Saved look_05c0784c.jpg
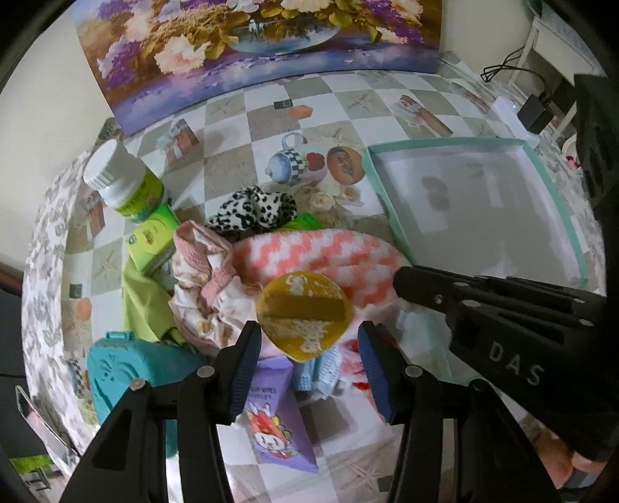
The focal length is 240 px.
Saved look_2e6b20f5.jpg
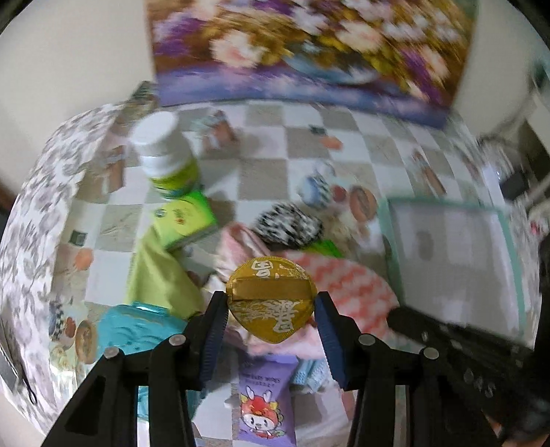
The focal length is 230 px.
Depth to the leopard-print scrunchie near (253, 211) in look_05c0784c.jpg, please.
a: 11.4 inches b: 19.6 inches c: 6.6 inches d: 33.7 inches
c
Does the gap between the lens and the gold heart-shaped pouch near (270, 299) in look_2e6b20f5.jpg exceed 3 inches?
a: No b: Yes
b
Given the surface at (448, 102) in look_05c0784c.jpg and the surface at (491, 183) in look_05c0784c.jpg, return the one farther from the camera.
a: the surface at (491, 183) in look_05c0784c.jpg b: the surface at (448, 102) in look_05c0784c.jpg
b
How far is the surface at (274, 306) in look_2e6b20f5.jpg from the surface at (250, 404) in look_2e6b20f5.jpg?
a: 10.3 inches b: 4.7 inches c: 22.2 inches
b
